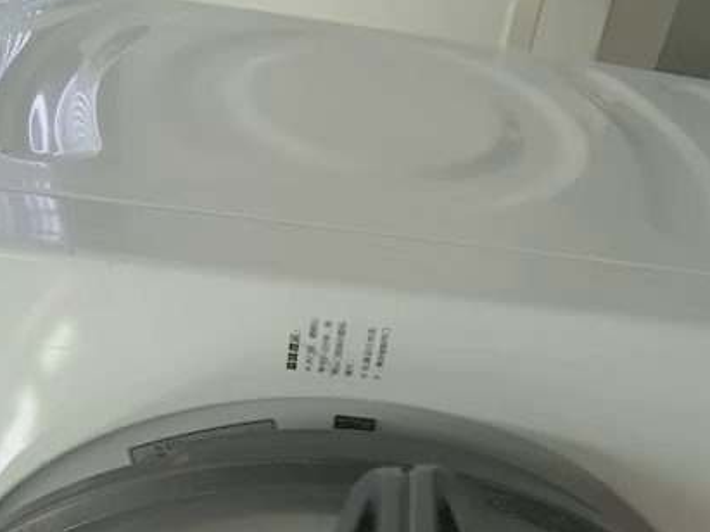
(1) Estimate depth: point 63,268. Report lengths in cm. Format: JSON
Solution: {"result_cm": 39.3}
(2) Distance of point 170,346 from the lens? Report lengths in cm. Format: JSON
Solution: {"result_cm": 41.1}
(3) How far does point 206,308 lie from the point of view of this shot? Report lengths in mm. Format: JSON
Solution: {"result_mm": 402}
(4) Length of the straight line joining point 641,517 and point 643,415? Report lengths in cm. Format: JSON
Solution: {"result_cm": 7.3}
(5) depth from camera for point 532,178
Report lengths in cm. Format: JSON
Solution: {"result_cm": 53.3}
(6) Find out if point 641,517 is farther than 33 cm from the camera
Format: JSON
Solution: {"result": true}
